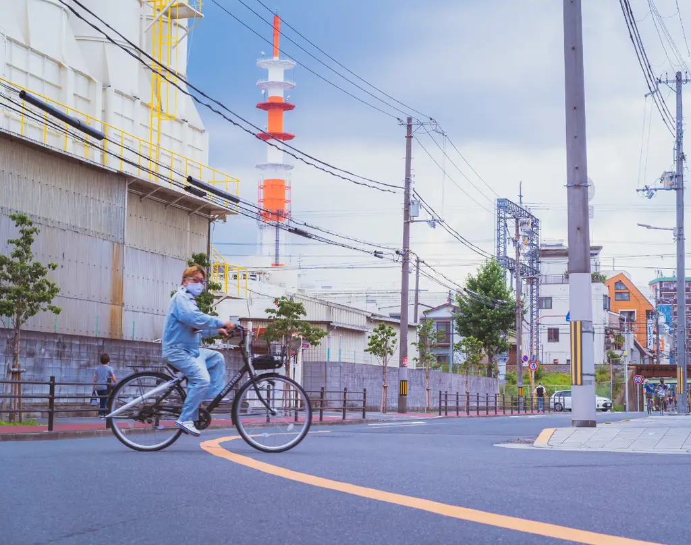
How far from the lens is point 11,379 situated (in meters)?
20.8

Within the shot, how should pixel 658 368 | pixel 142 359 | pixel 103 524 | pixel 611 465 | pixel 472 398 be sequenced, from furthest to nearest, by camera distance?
pixel 658 368 → pixel 472 398 → pixel 142 359 → pixel 611 465 → pixel 103 524

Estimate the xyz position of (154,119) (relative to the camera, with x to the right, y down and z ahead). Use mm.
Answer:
(-7202, -5779, 33188)

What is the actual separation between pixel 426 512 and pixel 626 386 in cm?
6499

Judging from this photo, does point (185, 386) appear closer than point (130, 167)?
Yes

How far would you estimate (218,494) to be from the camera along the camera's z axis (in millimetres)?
5406

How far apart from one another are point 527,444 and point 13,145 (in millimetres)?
18178

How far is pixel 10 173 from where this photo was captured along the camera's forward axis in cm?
2481

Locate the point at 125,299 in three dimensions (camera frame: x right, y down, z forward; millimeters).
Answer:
(-7272, 905, 29188)

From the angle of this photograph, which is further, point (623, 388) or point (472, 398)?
point (623, 388)

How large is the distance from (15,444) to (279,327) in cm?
1927

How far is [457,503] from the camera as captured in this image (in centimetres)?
508

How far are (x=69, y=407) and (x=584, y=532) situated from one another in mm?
20946

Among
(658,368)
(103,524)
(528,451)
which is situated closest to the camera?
(103,524)

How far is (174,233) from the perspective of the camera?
3212 centimetres

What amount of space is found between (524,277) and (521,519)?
207 feet

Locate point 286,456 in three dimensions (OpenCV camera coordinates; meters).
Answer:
(-0.56, 1.75, 8.40)

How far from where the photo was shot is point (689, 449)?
1063 cm

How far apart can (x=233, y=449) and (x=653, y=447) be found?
5349 millimetres

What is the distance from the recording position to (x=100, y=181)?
92.5 feet

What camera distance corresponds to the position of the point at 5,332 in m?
21.4

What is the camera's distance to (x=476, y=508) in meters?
4.90
